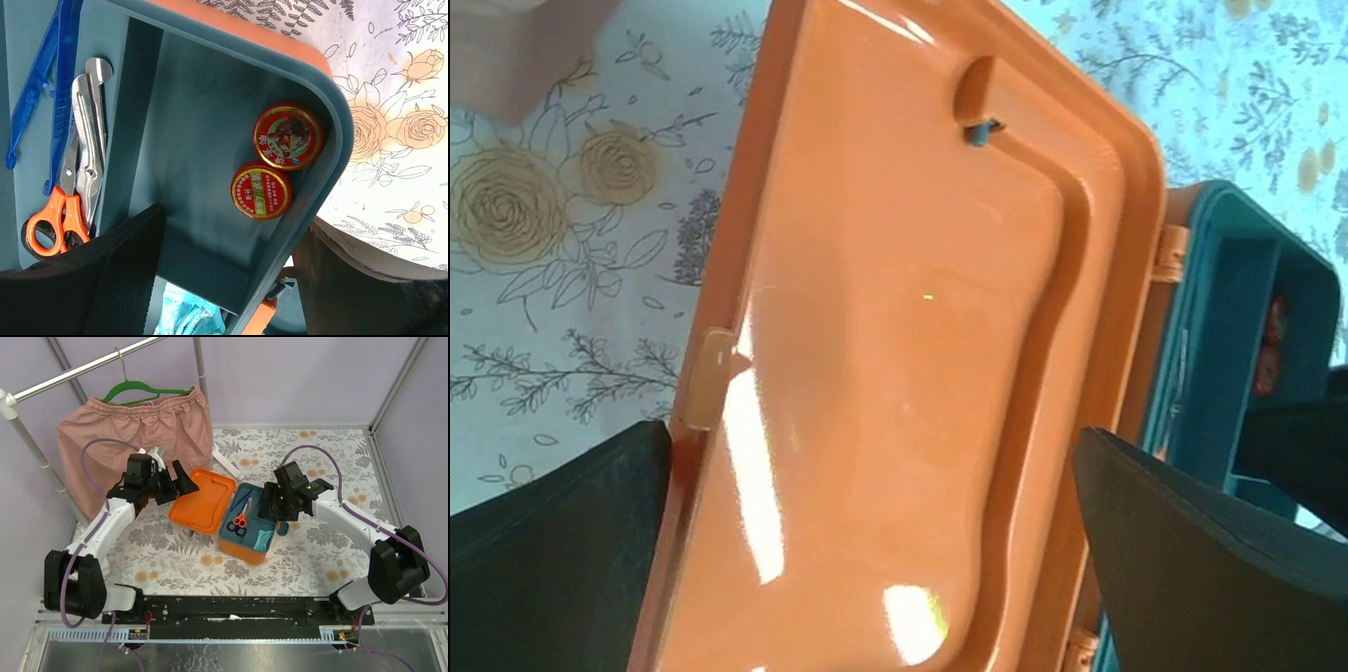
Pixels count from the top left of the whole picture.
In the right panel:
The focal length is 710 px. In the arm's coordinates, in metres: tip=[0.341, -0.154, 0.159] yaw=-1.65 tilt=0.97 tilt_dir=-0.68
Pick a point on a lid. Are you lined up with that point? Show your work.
Lid: at (908, 356)
Going straight down, the gripper lands at: (806, 415)
Error right in the picture ≈ 0.032 m
Error up in the picture ≈ 0.012 m
Picture right, in the arm's axes = (cos(yaw), sin(yaw)) = (cos(-1.65), sin(-1.65)) = (-0.079, -0.997)
Picture up, in the arm's axes = (-sin(yaw), cos(yaw)) = (0.997, -0.079)
Move = error right × picture right + error up × picture up = 0.032 × (-0.079, -0.997) + 0.012 × (0.997, -0.079) = (0.009, -0.033) m
Goal = tip + move = (0.341, -0.154) + (0.009, -0.033) = (0.350, -0.187) m
Length of the move = √(0.009² + (-0.033)²) = 0.034 m
Lined up (within 0.02 m)? 0.034 ≥ 0.02, so no
